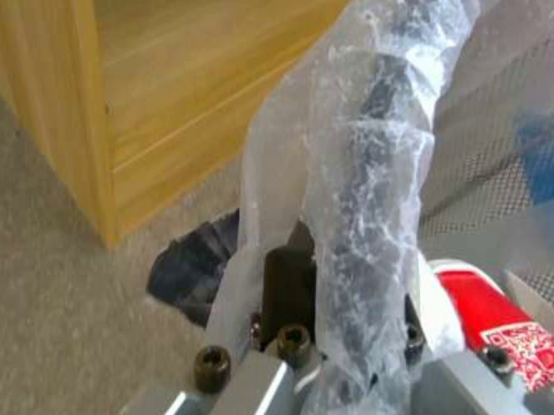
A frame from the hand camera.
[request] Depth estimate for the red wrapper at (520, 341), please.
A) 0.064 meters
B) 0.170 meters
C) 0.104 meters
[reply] B) 0.170 meters
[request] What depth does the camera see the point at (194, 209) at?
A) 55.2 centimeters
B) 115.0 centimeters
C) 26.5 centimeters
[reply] A) 55.2 centimeters
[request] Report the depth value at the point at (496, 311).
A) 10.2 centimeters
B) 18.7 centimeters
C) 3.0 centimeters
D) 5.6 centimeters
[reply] B) 18.7 centimeters
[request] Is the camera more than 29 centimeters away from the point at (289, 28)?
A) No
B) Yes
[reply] B) Yes
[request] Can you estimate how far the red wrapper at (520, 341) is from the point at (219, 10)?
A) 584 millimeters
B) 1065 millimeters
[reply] A) 584 millimeters
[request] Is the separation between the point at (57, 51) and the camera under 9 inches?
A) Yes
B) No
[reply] B) No
